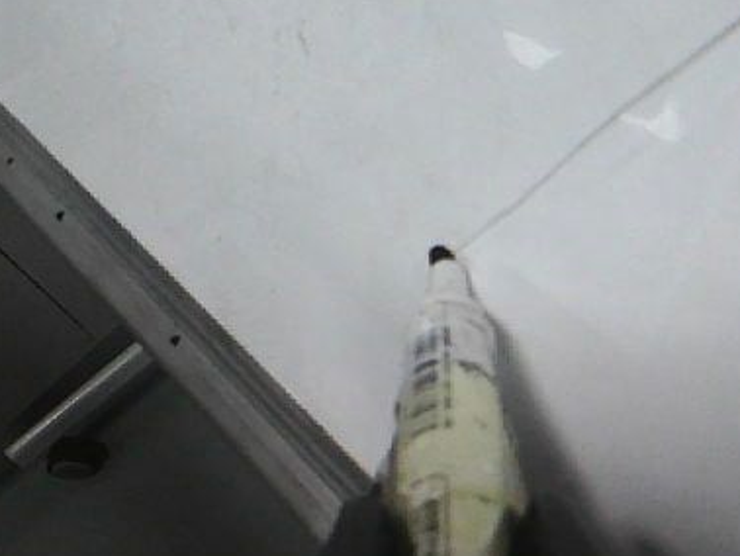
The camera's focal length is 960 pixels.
Operator: distance from camera to the spot at (x=87, y=386)?
A. 368.0 cm B. 226.8 cm C. 139.8 cm D. 86.1 cm
Robot: C
Operator: distance from camera to the spot at (x=390, y=357)?
A. 19.2 cm B. 37.1 cm
Robot: A
Operator: distance from camera to the spot at (x=44, y=312)?
A. 41.6 cm B. 131.5 cm C. 73.9 cm
Robot: B
Operator: distance from camera to the spot at (x=558, y=394)?
A. 8.5 cm B. 31.4 cm C. 16.4 cm D. 60.2 cm
Robot: C
Operator: distance from camera to the spot at (x=504, y=300)?
A. 61.2 cm B. 32.3 cm C. 17.1 cm
Robot: C
Operator: distance from camera to the spot at (x=558, y=181)?
A. 16.1 cm B. 28.1 cm
Robot: A
